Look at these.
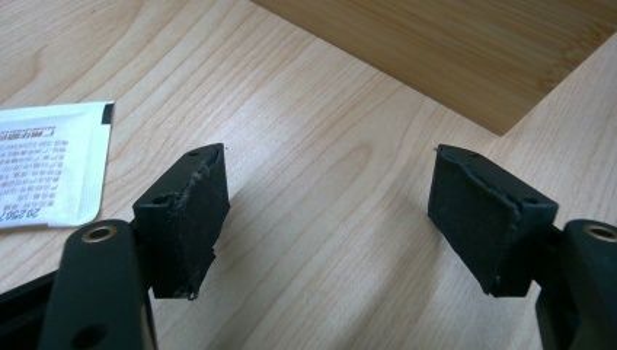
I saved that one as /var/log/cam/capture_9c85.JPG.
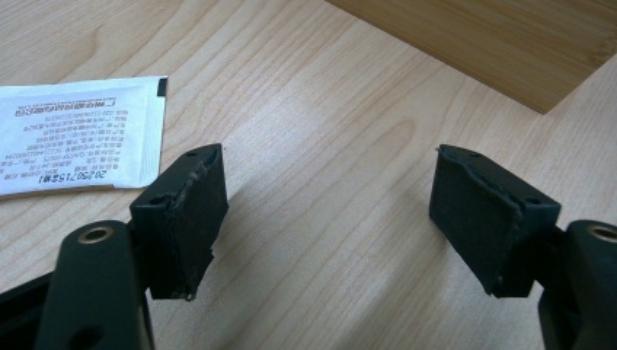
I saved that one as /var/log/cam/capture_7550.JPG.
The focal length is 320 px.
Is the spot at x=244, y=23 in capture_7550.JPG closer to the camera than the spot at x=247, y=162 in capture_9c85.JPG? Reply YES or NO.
NO
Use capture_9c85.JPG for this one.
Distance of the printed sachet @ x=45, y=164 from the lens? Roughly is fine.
4 inches
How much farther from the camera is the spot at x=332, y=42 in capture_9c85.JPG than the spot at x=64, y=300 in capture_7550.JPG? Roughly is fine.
3 inches
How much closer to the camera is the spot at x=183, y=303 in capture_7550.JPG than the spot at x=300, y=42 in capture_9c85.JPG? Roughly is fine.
2 inches
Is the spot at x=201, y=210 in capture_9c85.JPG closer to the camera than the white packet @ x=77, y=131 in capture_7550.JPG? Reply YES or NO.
YES
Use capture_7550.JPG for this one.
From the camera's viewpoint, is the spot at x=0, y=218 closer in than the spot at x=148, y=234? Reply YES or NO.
NO
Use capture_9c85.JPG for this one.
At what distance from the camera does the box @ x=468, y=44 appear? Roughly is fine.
4 inches
